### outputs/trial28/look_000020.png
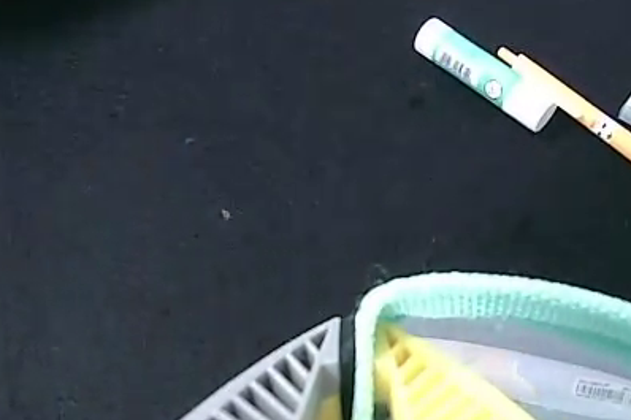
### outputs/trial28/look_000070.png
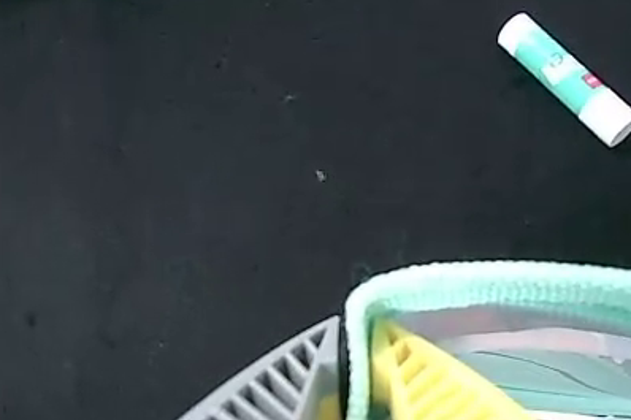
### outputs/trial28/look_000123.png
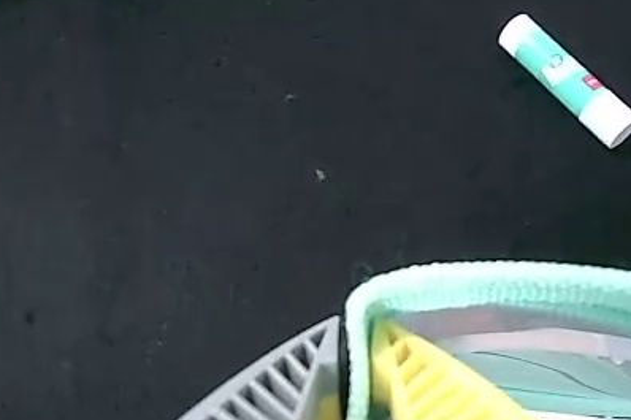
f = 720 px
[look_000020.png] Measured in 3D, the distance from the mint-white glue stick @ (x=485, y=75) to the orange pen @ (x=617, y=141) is 6.1 centimeters.
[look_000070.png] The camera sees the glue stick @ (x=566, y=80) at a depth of 29.6 centimeters.
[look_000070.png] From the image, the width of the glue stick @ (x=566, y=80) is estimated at 1.7 centimeters.
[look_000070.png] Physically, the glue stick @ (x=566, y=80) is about 6.9 centimeters in length.
